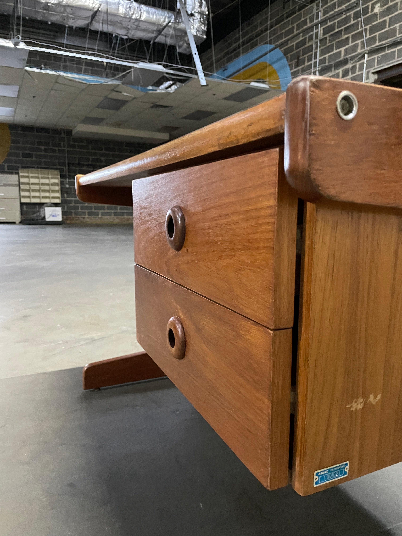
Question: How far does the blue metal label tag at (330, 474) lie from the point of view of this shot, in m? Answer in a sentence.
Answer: The camera is separated from the blue metal label tag at (330, 474) by 0.581 m.

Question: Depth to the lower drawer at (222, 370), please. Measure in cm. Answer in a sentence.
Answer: From the lens, the lower drawer at (222, 370) is about 64.5 cm away.

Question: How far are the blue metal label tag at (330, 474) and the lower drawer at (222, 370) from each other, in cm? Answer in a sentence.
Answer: The Euclidean distance from the blue metal label tag at (330, 474) to the lower drawer at (222, 370) measures 16.3 cm.

